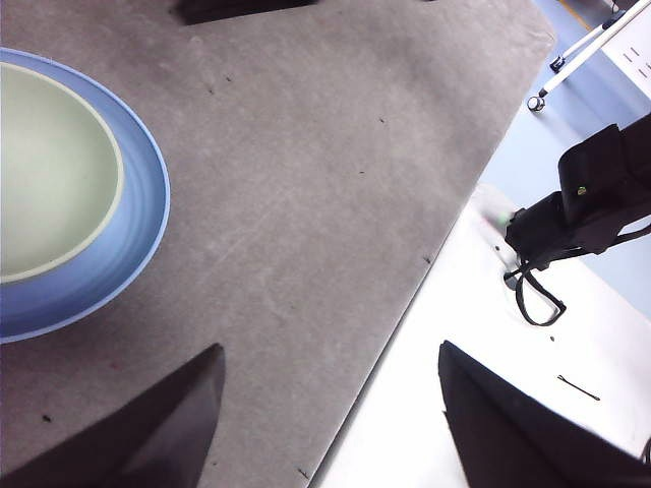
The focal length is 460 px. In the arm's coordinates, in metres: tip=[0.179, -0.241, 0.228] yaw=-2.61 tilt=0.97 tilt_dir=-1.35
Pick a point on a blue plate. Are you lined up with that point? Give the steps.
Blue plate: at (42, 304)
Spot straight below the gripper: (202, 452)
Error right in the image ≈ -0.098 m
Error up in the image ≈ 0.058 m
Image right, in the arm's axes = (cos(yaw), sin(yaw)) = (cos(-2.61), sin(-2.61)) = (-0.862, -0.507)
Image up, in the arm's axes = (-sin(yaw), cos(yaw)) = (0.507, -0.862)
Move = error right × image right + error up × image up = -0.098 × (-0.862, -0.507) + 0.058 × (0.507, -0.862) = (0.114, 0.000) m
Goal = tip + move = (0.179, -0.241) + (0.114, 0.000) = (0.293, -0.241) m
Distance to move = √(0.114² + 0.000²) = 0.114 m
Lined up (within 0.02 m)? 0.114 ≥ 0.02, so no
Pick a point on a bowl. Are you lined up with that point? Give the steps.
Bowl: at (62, 170)
Spot straight below the gripper: (202, 452)
Error right in the image ≈ -0.111 m
Error up in the image ≈ 0.142 m
Image right, in the arm's axes = (cos(yaw), sin(yaw)) = (cos(-2.61), sin(-2.61)) = (-0.862, -0.507)
Image up, in the arm's axes = (-sin(yaw), cos(yaw)) = (0.507, -0.862)
Move = error right × image right + error up × image up = -0.111 × (-0.862, -0.507) + 0.142 × (0.507, -0.862) = (0.168, -0.066) m
Goal = tip + move = (0.179, -0.241) + (0.168, -0.066) = (0.347, -0.307) m
Distance to move = √(0.168² + (-0.066)²) = 0.180 m
Lined up (within 0.02 m)? 0.180 ≥ 0.02, so no
